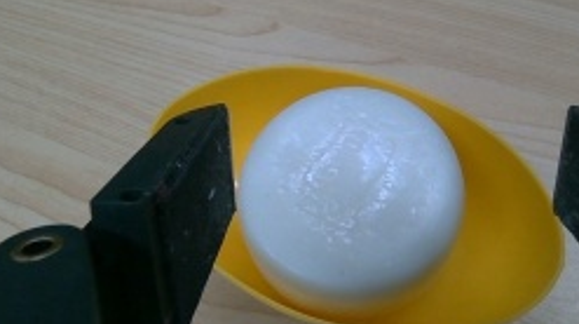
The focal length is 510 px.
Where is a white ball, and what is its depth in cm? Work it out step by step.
Pixel: (355, 193)
Opposite edges: (249, 245), (450, 144)
Size in pixels = sqrt((450 - 249)^2 + (245 - 144)^2) = 225 px
Actual size ≈ 6.2 cm
Distance = focal length * actual size / size in pixels = 510 * 6.2 / 225 = 14.1 cm
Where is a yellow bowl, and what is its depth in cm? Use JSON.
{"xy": [512, 238], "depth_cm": 14.6}
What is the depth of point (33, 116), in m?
0.239
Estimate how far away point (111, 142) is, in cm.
22.8
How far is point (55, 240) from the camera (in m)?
0.066
